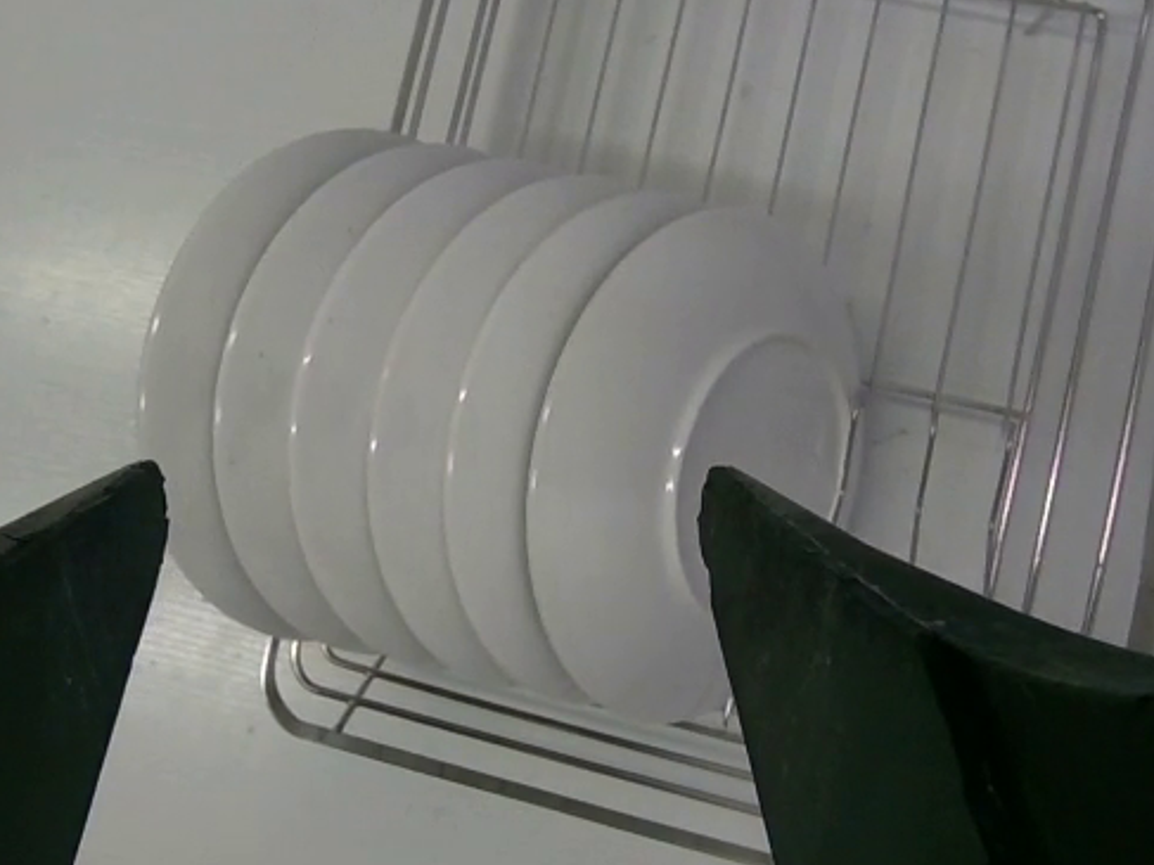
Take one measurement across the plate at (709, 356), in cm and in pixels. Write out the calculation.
True size: about 18.3 cm
Edge pixels: (564, 668), (799, 242)
Size in pixels = sqrt((799 - 564)^2 + (668 - 242)^2) = 487 px
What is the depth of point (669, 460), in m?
0.303
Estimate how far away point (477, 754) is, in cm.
44.4
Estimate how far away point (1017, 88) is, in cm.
43.9
